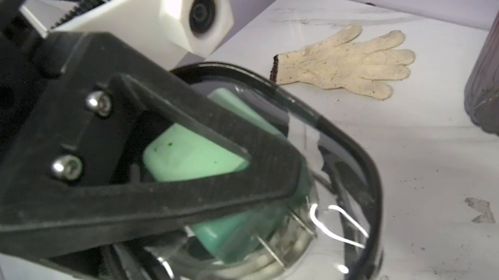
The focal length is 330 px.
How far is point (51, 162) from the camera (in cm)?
8.7
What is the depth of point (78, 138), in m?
0.092
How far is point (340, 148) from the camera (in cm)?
10.8
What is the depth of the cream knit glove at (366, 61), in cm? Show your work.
Physical size ≈ 18.5 cm
Endpoints: (295, 51), (408, 68)
Size in pixels = √((408 - 295)² + (68 - 51)²) = 114 px
Distance = focal length × physical size / size in pixels = 330 × 18.5 / 114 = 53.6 cm
